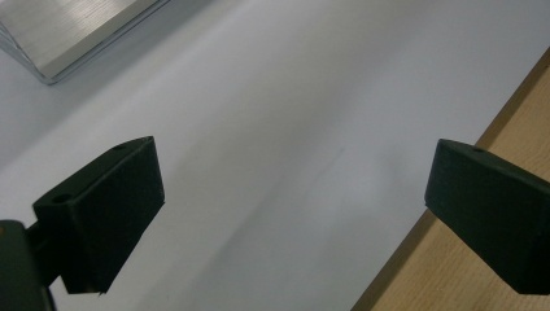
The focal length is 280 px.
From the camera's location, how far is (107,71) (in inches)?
8.28

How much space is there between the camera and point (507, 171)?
6.1 centimetres

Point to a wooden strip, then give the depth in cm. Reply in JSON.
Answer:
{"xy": [453, 258], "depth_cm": 12.2}

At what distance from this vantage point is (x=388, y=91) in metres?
0.153

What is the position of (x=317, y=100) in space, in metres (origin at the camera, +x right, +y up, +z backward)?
(0.024, 0.031, -0.159)

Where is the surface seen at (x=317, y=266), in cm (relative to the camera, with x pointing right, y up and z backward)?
(1.7, -4.6, -11.6)

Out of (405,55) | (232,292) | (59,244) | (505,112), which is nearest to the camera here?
(59,244)

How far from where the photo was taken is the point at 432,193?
0.084m

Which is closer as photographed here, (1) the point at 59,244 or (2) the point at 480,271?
(1) the point at 59,244

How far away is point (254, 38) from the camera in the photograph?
197mm

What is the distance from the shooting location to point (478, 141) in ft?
0.431

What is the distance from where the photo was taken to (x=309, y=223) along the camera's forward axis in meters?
0.126

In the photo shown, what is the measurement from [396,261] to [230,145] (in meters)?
0.098

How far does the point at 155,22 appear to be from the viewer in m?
0.230

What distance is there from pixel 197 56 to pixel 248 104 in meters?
0.064

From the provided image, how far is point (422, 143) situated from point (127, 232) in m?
0.128

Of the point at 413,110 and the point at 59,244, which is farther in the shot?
the point at 413,110

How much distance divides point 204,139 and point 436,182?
0.119 m
